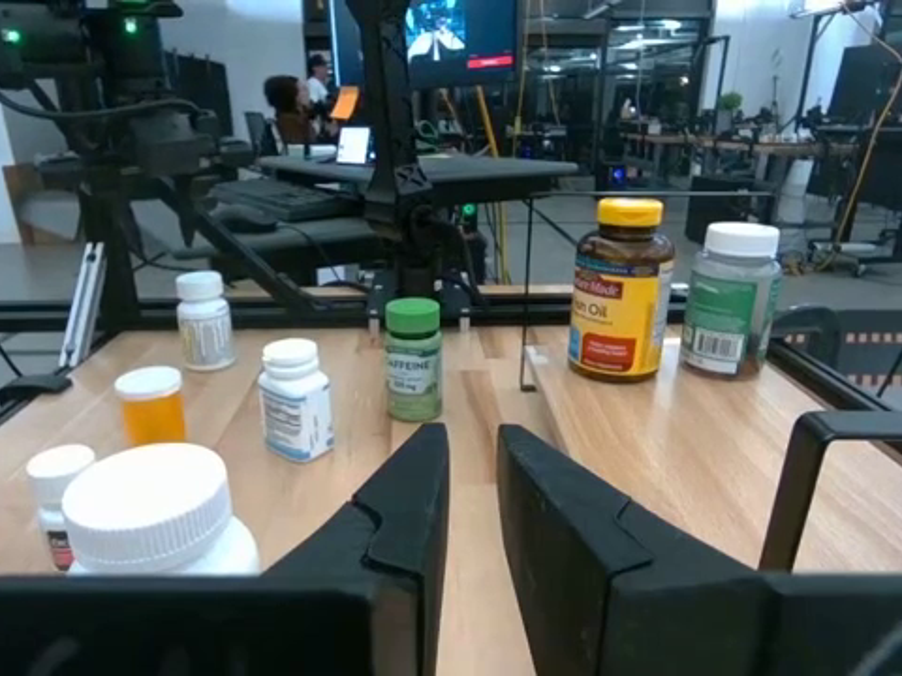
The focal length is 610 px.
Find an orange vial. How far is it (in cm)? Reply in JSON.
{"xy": [151, 406], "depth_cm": 42.7}
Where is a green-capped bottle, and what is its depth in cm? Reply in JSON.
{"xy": [410, 357], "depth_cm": 49.5}
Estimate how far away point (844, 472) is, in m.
0.360
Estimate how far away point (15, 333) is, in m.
0.734
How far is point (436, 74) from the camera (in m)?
1.195
